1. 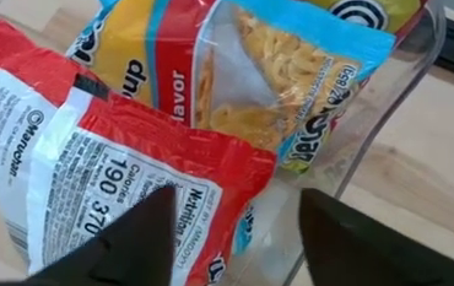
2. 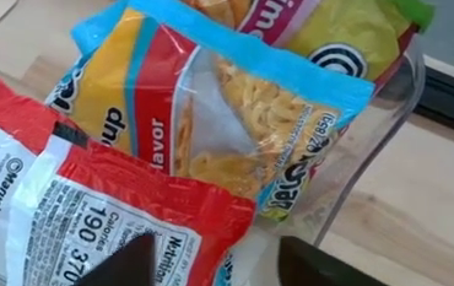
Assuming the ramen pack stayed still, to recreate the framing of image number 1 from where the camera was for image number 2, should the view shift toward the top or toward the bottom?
toward the bottom
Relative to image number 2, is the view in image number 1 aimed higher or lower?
lower
